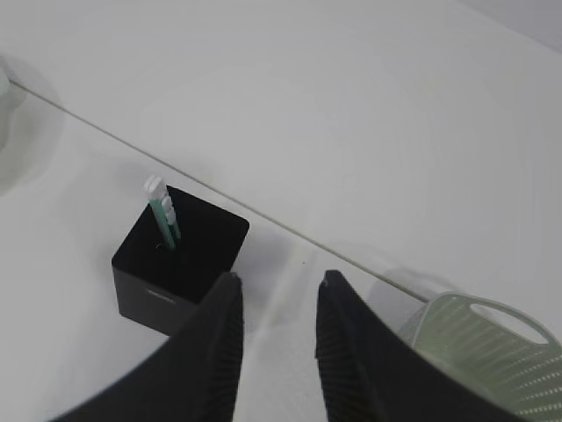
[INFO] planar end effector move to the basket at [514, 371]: 0.210 metres to the right; 0.227 metres down.
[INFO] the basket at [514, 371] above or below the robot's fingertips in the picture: Below.
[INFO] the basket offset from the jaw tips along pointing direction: 0.179 metres.
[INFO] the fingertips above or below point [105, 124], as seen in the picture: Below.
